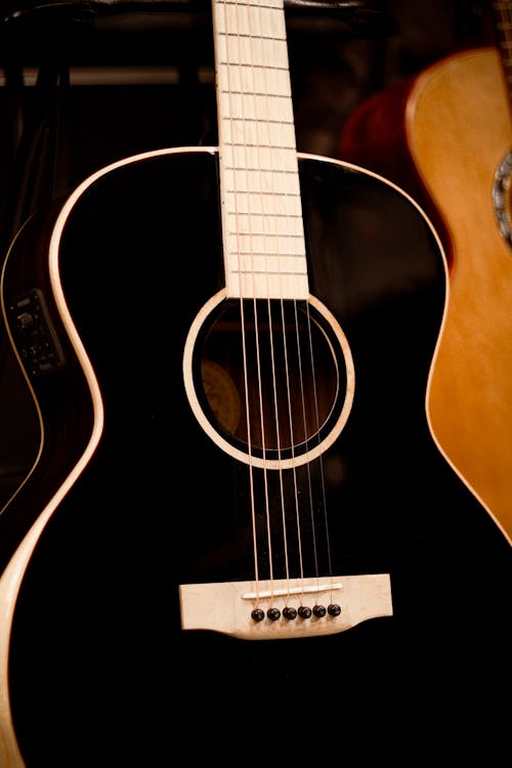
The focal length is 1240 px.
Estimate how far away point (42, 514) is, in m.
0.87
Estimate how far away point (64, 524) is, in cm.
86.8
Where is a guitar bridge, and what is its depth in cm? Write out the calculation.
Pixel: (286, 606)
Edges: (181, 612), (390, 600)
Size in pixels = √((390 − 181)² + (612 − 600)²) = 209 px
Actual size ≈ 15.3 cm
Depth = focal length × actual size / size in pixels = 1240 × 15.3 / 209 = 90.8 cm
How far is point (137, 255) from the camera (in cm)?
97.0
